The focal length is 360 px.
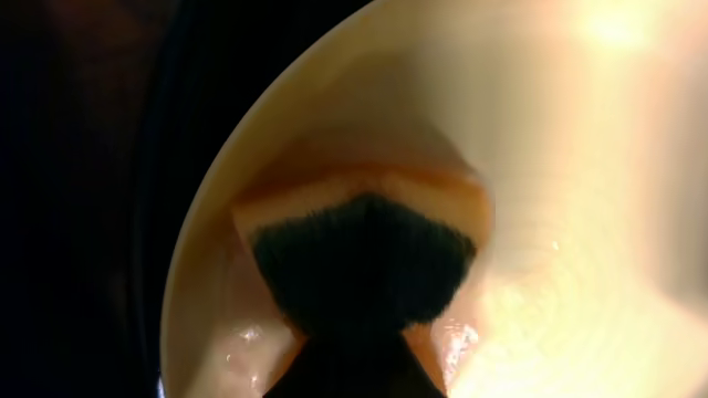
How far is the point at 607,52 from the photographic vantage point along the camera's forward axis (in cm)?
8.2

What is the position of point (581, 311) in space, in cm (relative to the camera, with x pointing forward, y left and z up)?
(10.7, -6.8, -3.4)

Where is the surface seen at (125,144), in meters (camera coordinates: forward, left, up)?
(0.074, 0.048, 0.012)

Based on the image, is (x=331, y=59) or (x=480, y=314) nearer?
(x=331, y=59)

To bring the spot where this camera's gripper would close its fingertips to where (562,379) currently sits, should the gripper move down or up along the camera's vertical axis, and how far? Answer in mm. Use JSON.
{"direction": "down", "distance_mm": 23}

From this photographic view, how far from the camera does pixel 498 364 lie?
109 mm

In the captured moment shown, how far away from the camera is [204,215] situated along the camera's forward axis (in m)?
0.08

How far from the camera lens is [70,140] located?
0.07 metres

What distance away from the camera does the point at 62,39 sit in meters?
0.07

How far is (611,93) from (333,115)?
0.07 metres

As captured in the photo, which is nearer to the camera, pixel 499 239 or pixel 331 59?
pixel 331 59

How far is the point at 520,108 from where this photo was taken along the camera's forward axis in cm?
8.5

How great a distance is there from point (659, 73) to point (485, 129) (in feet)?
0.14

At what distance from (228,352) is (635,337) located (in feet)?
0.40

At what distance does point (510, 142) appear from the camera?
0.09m

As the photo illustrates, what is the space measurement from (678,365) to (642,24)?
0.351 feet

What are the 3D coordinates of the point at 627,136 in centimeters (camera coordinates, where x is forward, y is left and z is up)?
(9.0, -6.9, 1.6)

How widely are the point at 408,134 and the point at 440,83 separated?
0.044ft

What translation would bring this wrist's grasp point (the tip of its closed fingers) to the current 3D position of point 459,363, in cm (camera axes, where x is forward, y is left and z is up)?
(1.2, -3.2, -1.5)

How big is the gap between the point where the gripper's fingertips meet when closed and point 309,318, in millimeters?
18

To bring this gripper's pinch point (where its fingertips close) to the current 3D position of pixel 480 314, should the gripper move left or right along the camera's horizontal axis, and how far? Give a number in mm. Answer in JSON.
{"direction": "right", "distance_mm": 37}

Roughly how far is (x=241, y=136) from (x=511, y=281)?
0.267ft

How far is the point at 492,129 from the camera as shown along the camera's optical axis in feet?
0.28

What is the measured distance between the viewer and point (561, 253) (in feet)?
0.33

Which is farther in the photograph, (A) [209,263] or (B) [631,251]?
(B) [631,251]
